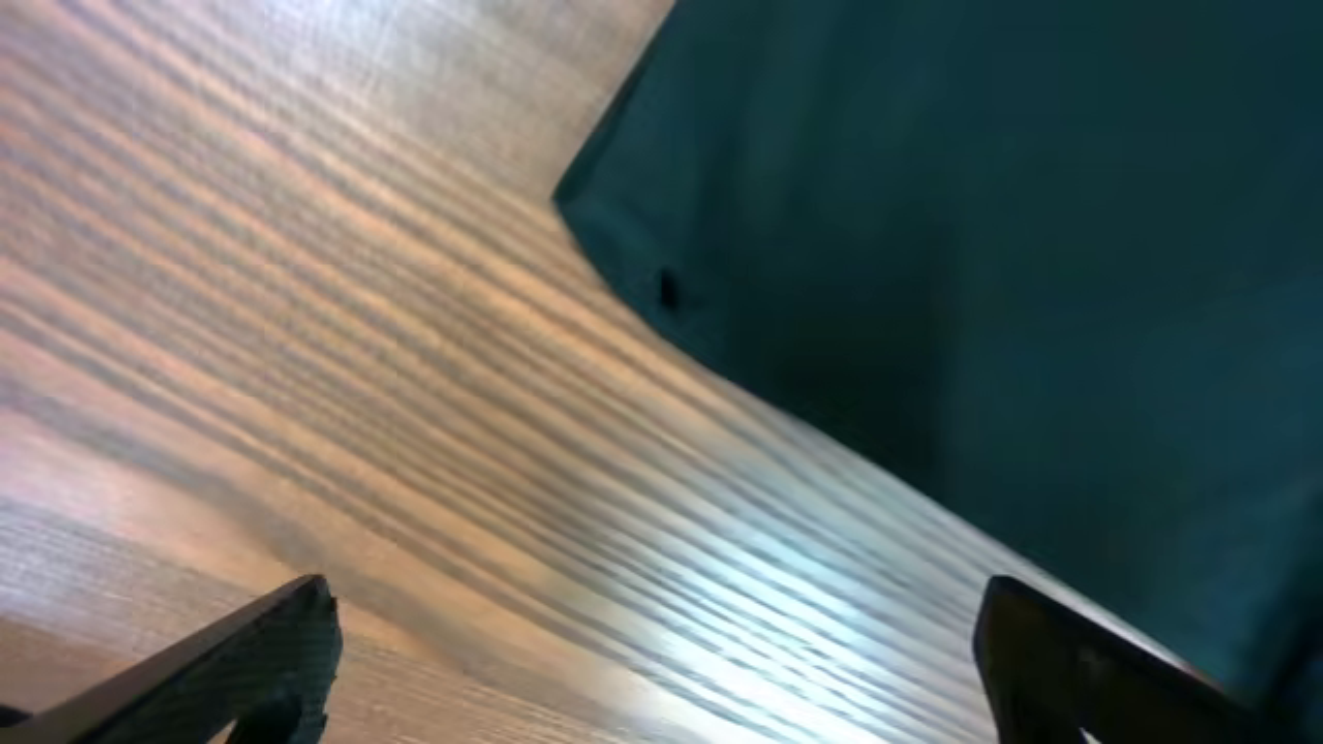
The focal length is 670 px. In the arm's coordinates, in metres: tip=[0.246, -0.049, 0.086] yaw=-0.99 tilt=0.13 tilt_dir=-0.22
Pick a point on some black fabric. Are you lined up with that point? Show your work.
Black fabric: at (954, 209)
Where the gripper would land: (628, 362)
Error right in the picture ~ 0.088 m
Error up in the picture ~ 0.043 m
Picture right, in the arm's axes = (cos(yaw), sin(yaw)) = (cos(-0.99), sin(-0.99)) = (0.549, -0.836)
Picture up, in the arm's axes = (-sin(yaw), cos(yaw)) = (0.836, 0.549)
Move = error right * picture right + error up * picture up = 0.088 * (0.549, -0.836) + 0.043 * (0.836, 0.549) = (0.084, -0.050) m
Goal = tip + move = (0.246, -0.049) + (0.084, -0.050) = (0.330, -0.099) m
Length of the move = sqrt(0.084**2 + (-0.050)**2) = 0.098 m
Lined up (within 0.02 m)? 0.098 >= 0.02, so no
